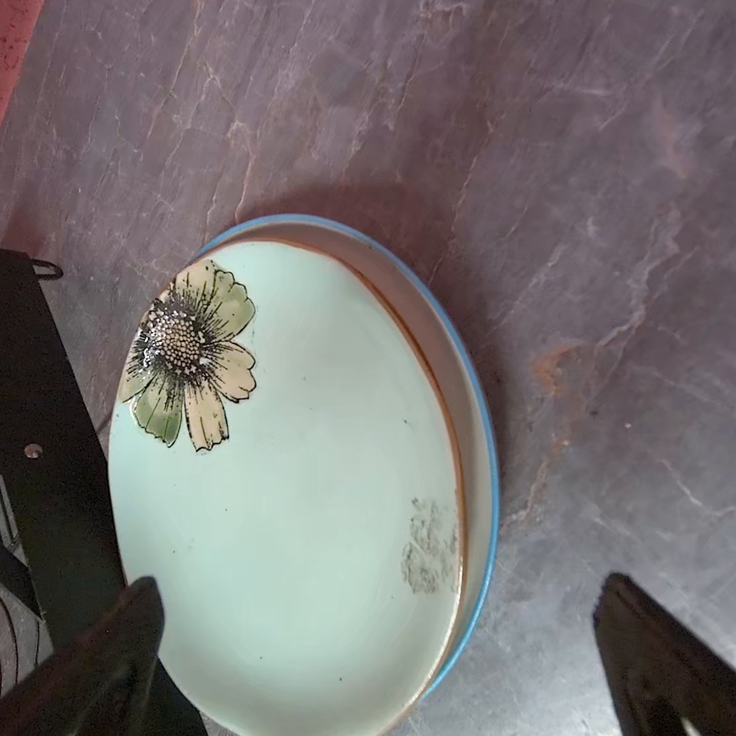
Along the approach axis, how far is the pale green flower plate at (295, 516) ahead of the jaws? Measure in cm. 8.8 cm
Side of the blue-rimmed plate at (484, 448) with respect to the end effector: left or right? Right
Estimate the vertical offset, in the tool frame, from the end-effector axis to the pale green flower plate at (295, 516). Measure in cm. Down: 6.6 cm
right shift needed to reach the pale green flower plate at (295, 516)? No
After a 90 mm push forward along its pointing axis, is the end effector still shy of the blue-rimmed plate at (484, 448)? No
